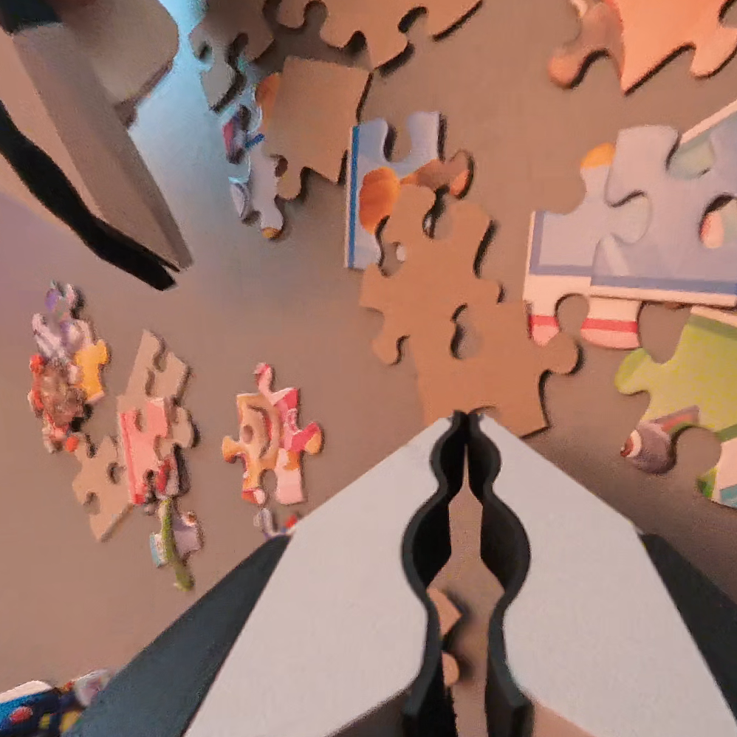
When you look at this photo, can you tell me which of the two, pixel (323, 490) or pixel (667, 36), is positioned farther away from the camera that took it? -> pixel (323, 490)
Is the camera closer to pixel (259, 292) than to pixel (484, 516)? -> nope
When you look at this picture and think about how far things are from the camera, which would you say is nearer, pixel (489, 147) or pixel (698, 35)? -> pixel (698, 35)
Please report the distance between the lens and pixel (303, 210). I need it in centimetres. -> 23 cm
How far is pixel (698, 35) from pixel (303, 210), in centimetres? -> 13 cm
